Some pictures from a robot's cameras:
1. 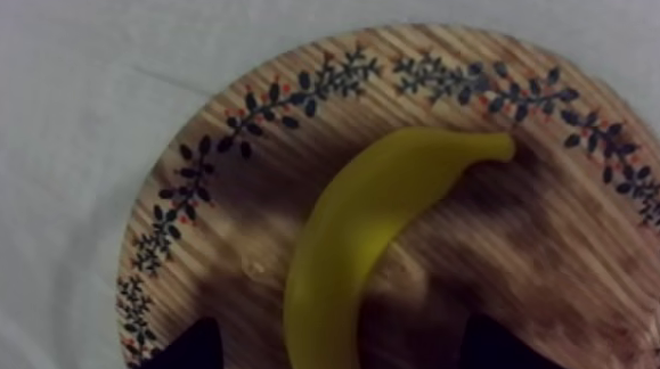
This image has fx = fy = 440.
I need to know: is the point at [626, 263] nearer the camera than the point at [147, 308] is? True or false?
True
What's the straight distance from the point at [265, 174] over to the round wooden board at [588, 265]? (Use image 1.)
Approximately 175 mm.
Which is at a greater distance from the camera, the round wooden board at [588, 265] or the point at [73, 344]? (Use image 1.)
Probably the point at [73, 344].
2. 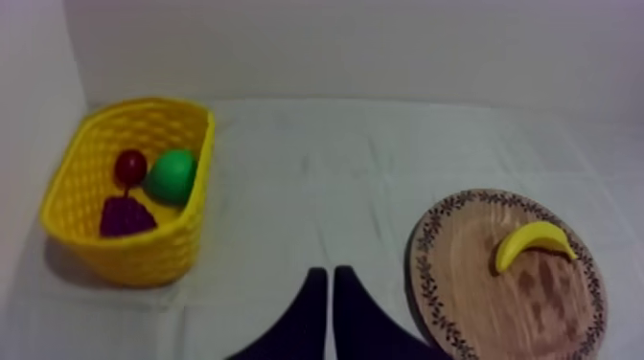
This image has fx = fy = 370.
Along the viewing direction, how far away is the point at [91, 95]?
The point at [91, 95] sits about 594 mm away.
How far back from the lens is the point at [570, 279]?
Somewhere near 420 mm.
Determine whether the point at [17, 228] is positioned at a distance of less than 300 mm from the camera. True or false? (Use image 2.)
False
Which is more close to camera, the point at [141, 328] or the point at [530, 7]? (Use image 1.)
Should be the point at [530, 7].
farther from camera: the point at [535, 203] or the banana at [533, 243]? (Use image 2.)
The point at [535, 203] is deeper.
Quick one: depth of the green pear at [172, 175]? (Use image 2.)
Somewhere near 428 mm.
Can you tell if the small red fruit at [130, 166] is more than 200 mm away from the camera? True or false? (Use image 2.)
True
